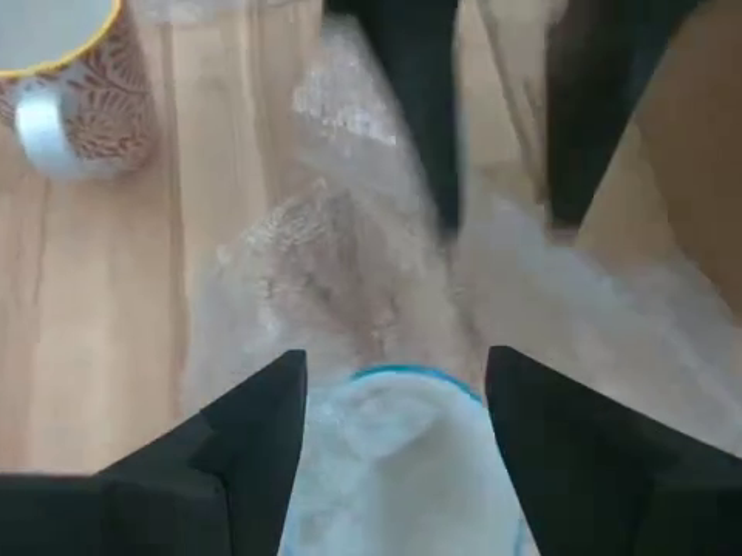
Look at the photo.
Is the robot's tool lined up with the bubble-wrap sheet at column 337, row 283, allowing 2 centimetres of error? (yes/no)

no

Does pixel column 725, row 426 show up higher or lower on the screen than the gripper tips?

lower

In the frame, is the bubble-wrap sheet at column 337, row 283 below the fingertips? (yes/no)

no

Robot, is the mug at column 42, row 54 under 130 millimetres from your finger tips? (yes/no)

no

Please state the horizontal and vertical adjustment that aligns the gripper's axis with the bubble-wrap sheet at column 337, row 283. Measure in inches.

left 1, down 2

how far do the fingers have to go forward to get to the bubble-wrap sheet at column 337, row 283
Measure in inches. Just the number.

7

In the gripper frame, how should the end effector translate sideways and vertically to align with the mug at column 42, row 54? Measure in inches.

left 5, up 3

